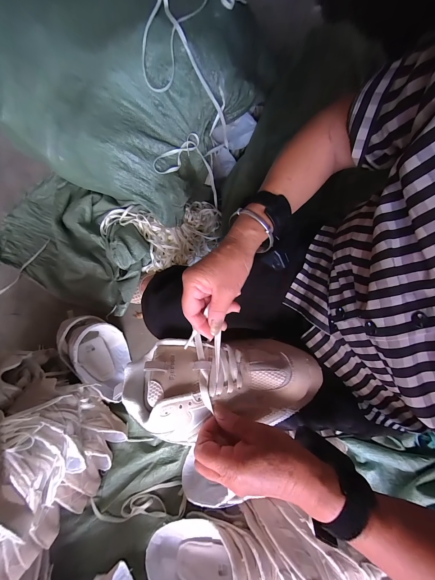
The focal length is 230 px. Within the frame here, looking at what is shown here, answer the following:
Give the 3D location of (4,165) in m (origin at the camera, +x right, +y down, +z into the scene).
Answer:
(-0.867, -0.505, 0.941)

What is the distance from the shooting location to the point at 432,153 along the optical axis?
174mm

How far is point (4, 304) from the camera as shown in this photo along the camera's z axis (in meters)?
0.789

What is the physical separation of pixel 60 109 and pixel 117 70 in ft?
0.521

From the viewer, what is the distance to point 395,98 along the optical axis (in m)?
0.206

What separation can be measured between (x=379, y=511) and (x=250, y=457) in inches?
4.86

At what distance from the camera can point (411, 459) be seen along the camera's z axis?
0.495m

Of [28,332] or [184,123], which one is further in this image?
[28,332]

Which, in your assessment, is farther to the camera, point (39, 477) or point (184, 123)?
point (184, 123)

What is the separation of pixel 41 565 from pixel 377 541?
786 mm

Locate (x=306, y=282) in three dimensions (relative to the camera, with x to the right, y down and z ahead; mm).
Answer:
(140, -11, 365)

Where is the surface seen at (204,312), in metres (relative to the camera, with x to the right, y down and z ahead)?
(-0.017, 0.029, 0.293)

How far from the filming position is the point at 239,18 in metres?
0.637

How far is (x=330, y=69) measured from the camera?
0.936 metres

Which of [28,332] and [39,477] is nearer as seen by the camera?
[39,477]

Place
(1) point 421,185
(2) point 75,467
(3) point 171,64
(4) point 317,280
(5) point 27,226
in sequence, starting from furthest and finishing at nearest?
(5) point 27,226 > (2) point 75,467 > (3) point 171,64 > (4) point 317,280 > (1) point 421,185

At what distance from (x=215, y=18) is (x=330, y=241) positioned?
651 mm

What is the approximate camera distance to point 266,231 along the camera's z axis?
274 millimetres

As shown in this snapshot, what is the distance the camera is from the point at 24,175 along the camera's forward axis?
0.933 meters

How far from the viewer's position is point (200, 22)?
1.768 feet

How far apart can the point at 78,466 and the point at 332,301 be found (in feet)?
2.253

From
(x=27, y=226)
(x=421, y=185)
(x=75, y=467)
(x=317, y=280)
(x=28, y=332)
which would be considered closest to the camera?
(x=421, y=185)

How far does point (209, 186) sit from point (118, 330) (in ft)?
1.725
